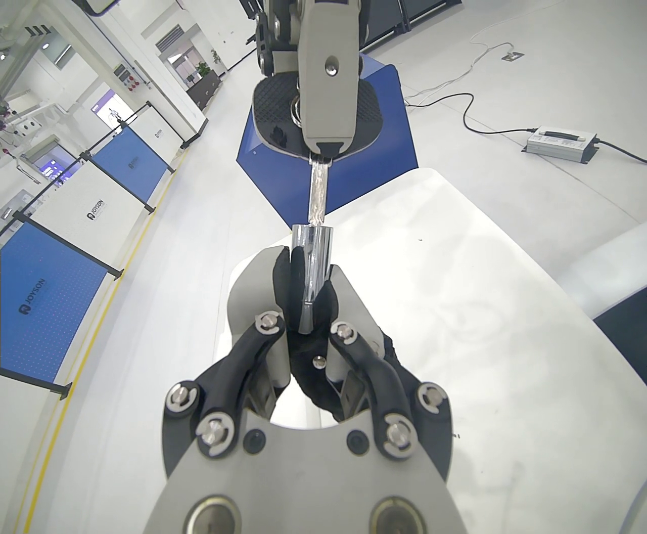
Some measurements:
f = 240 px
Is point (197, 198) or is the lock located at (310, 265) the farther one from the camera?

Point (197, 198)

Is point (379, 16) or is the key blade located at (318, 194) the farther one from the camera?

Point (379, 16)

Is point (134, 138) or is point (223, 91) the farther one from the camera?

Point (223, 91)

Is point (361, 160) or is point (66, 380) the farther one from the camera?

Point (66, 380)

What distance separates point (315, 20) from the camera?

Around 0.08 meters

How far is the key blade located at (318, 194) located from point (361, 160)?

Around 0.58 meters

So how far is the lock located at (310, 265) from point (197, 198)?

Around 3.57 meters

